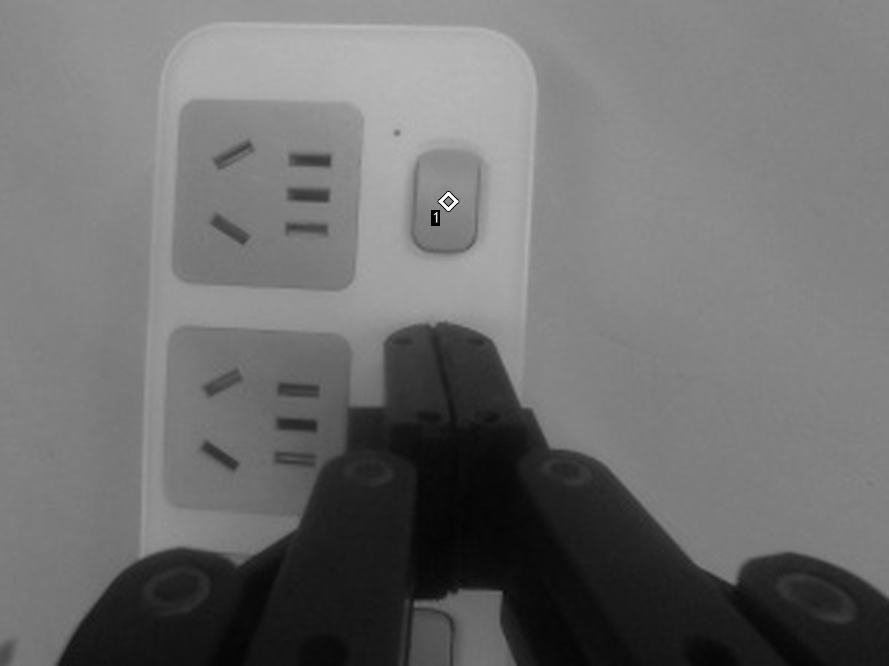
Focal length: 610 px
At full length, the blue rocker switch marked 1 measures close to 18 millimetres.
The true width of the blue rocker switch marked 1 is 11 millimetres.
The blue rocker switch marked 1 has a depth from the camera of 107 millimetres.
